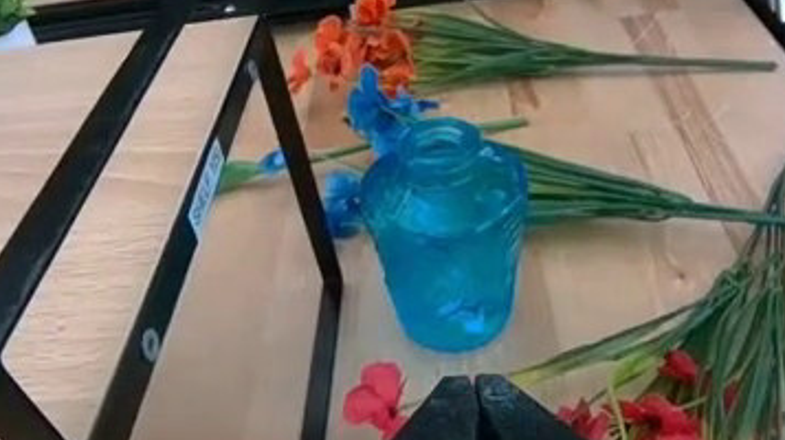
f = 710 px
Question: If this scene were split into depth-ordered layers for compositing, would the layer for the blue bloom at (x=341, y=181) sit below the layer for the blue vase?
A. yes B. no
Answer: A.

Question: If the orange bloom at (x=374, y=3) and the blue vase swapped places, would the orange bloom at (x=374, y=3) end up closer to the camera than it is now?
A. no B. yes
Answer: B.

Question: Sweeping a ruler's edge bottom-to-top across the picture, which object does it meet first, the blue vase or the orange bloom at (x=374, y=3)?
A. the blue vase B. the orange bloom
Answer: A.

